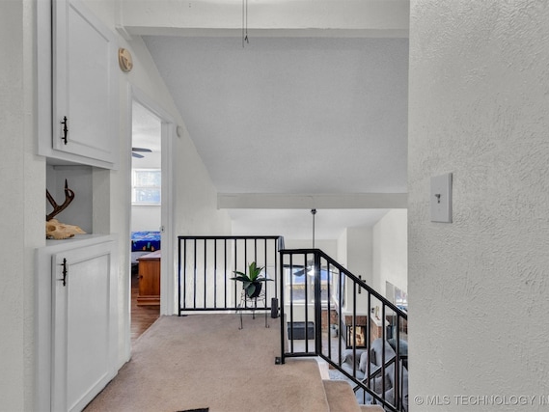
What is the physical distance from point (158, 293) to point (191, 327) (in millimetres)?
1392

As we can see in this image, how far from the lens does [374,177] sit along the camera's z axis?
16.4 feet

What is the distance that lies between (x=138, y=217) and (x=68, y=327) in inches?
263

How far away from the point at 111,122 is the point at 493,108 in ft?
6.97

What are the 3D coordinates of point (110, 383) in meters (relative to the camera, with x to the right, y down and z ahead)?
(-1.08, 1.17, 2.13)

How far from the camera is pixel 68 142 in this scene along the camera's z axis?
167 cm

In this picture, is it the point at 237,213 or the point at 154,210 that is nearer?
the point at 237,213

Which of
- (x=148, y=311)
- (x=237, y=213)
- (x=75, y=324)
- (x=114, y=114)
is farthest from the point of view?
(x=237, y=213)

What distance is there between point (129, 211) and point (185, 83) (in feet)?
5.31

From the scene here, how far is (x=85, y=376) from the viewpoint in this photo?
71.3 inches

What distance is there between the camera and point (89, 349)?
1.84 metres

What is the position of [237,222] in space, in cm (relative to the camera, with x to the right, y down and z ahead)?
(-82, 37, 724)

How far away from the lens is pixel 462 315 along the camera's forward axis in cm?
73

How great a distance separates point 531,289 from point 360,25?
2.40 metres

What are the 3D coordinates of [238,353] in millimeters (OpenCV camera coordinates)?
(-285, 1188, 2577)

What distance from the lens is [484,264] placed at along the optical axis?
65cm

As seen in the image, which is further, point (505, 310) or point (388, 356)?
point (388, 356)

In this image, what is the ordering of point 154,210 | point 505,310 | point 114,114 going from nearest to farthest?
point 505,310, point 114,114, point 154,210

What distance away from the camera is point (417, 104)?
1001mm

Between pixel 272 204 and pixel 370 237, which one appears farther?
pixel 370 237

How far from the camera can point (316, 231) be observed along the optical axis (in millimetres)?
8366

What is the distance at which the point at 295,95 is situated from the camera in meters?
3.48

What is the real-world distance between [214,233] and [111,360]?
10.4 ft
